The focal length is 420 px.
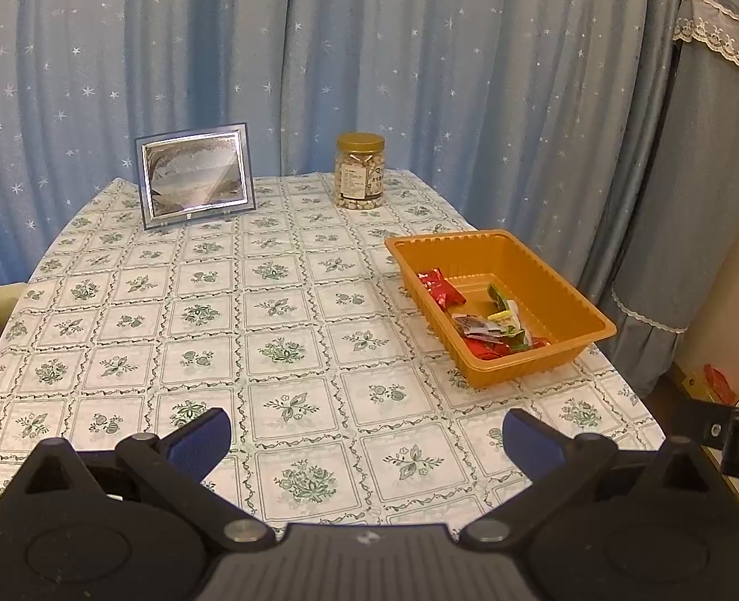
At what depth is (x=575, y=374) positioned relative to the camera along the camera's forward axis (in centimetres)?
47.0

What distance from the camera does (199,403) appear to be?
40.2cm

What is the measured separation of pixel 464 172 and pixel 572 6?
66.9 centimetres

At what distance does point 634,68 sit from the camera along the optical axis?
101.3cm

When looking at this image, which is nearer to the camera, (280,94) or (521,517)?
(521,517)

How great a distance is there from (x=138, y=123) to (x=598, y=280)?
1.619 m

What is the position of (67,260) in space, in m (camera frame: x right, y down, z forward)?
(-0.538, -0.075, 0.597)

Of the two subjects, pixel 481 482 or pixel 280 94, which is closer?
pixel 481 482

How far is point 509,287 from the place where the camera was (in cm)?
62.1

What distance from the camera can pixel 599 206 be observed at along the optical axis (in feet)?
4.305

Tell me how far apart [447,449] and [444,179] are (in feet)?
3.225

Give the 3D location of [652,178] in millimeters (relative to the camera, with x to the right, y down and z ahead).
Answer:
(967, -424, 1137)

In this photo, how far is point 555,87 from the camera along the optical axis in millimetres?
1076

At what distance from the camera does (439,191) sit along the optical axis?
48.36 inches

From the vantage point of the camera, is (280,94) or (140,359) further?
(280,94)

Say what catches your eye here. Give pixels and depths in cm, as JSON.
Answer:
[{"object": "floral tablecloth", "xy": [278, 315], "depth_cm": 53.2}, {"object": "orange plastic tray", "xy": [568, 287], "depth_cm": 51.4}]

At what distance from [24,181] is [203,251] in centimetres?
68.0

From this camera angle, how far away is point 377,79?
3.063 ft
